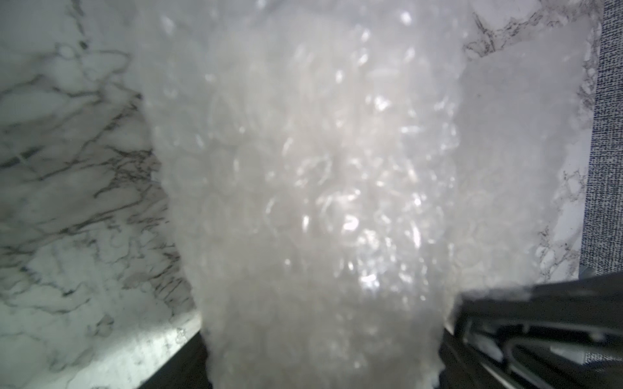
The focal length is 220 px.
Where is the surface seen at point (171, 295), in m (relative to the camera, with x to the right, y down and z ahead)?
(-0.067, 0.042, 0.100)

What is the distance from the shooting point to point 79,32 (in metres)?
0.076

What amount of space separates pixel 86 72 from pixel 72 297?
0.080 m

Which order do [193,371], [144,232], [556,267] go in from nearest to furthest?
[193,371], [144,232], [556,267]

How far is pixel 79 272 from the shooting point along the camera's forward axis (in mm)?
84

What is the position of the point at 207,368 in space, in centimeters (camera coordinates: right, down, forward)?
(-3.8, 5.6, 7.6)

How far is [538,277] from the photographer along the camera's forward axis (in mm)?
283

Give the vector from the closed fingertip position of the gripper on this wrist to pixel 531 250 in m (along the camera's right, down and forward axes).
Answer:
(0.261, 0.010, 0.169)

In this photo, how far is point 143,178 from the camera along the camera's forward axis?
9.0 centimetres

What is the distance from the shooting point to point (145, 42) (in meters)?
0.084

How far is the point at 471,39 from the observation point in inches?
6.56

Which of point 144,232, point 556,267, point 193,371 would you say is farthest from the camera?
point 556,267

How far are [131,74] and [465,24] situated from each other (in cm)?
21.1

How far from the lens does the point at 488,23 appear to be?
17.5 centimetres

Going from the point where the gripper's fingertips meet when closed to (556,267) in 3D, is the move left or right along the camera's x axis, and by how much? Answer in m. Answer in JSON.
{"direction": "right", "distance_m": 0.343}

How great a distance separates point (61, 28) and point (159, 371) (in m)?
0.110

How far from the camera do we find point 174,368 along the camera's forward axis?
0.064 metres

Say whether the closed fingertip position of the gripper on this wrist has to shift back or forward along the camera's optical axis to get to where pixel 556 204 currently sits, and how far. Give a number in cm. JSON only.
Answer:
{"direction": "forward", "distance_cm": 19.1}

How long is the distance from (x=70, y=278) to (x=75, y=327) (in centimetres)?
1.9

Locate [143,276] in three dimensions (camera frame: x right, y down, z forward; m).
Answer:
(-0.075, 0.032, 0.094)

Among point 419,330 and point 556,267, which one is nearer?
point 419,330

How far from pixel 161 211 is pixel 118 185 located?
17mm

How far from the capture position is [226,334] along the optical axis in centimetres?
8.1

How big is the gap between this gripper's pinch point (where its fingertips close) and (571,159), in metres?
0.404

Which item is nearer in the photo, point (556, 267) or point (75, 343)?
point (75, 343)

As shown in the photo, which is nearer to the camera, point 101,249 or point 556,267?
point 101,249

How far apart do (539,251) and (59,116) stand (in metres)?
0.435
